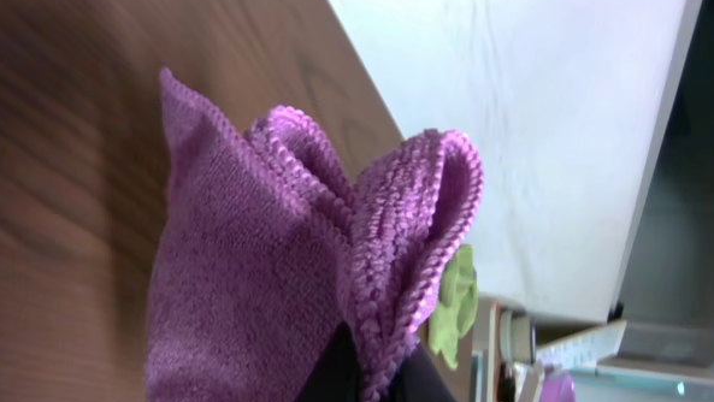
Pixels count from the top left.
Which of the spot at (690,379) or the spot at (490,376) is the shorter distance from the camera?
The spot at (490,376).
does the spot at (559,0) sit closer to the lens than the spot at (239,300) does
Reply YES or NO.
NO.
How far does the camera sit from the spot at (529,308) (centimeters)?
139 cm.
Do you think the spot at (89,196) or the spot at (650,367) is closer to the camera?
The spot at (89,196).
